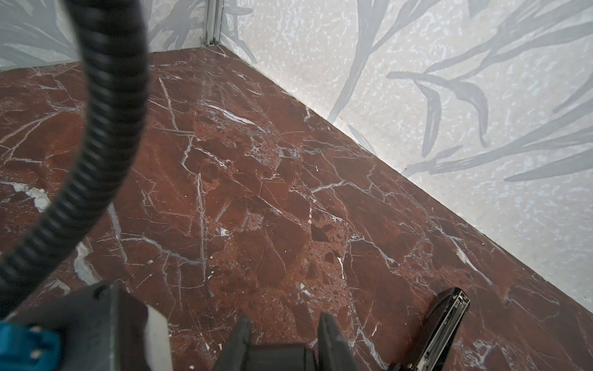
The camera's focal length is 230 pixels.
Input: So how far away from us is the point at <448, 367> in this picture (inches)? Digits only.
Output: 10.6
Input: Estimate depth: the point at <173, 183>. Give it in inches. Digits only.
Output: 11.1
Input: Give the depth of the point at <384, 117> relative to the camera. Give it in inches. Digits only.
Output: 20.0
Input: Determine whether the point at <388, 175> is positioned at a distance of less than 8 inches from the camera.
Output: No.
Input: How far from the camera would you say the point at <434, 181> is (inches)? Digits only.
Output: 20.0
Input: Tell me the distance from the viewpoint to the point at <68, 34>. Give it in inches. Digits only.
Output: 15.5
